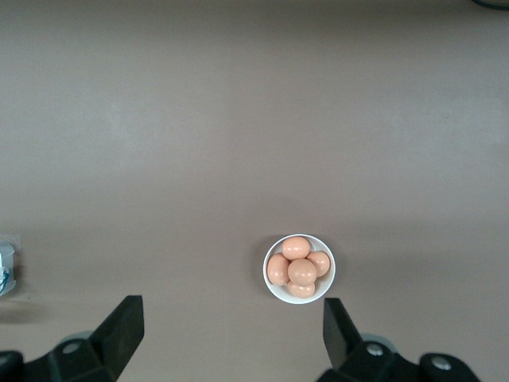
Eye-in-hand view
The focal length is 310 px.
> Give the coordinates of the egg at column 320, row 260 relative to where the fingertips meet when the gripper is closed, in mm, camera axes x right, y down, z forward.
(117, 53, 343)
